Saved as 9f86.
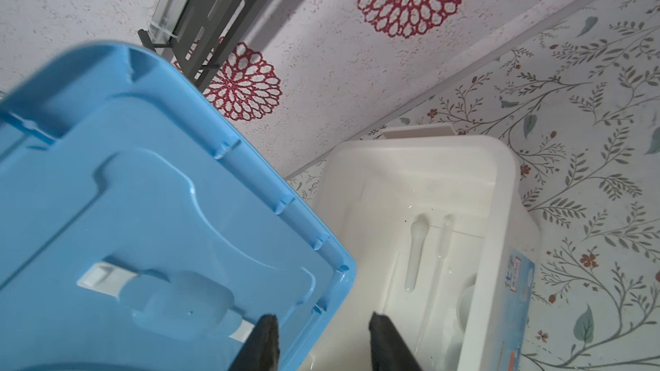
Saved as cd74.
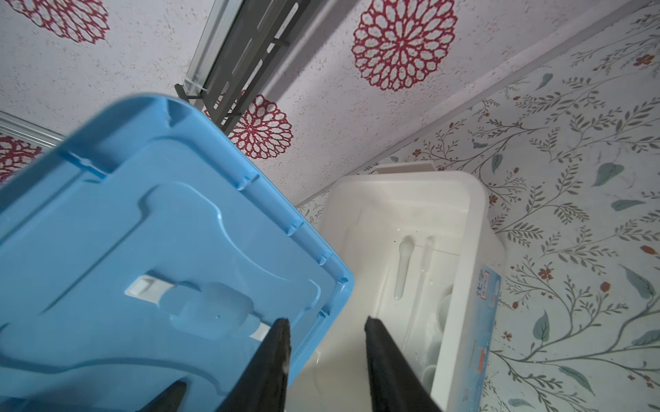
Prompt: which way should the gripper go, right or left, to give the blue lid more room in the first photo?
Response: Right

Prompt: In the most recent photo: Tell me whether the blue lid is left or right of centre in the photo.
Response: Left

